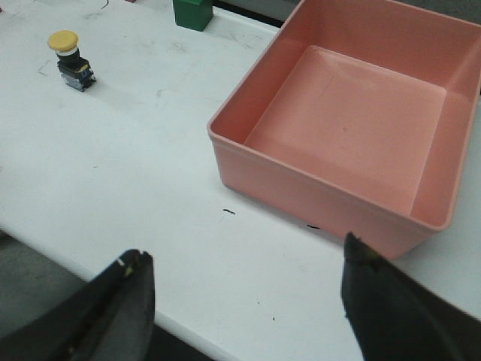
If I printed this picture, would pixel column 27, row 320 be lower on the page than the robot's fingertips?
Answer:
yes
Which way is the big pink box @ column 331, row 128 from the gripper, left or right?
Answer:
right
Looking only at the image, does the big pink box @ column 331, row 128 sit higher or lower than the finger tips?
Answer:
higher
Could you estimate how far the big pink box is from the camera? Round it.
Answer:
about 50 centimeters
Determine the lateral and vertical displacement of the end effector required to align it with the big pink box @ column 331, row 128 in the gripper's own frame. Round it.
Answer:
right: 12 centimeters; down: 5 centimeters
